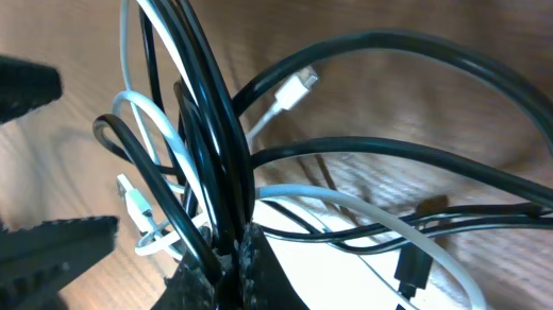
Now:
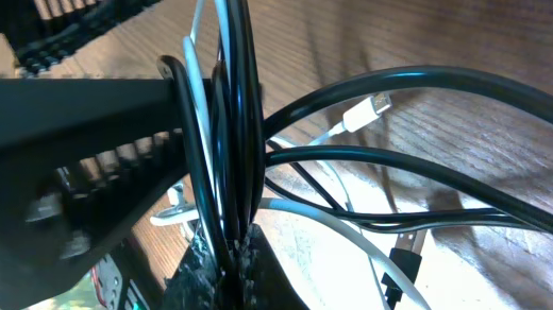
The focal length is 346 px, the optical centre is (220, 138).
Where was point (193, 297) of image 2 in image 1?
on the gripper
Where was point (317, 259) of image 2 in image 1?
hidden
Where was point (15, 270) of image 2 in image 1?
out of view
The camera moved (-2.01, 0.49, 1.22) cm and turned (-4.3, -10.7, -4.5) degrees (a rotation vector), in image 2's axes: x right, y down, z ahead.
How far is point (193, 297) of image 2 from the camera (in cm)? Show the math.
In image 1: it moves with the camera, so can't triangulate
Depth by eye ≈ 6.1 cm
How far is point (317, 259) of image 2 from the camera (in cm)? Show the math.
In image 1: hidden, so can't triangulate
Depth by eye ≈ 20.0 cm
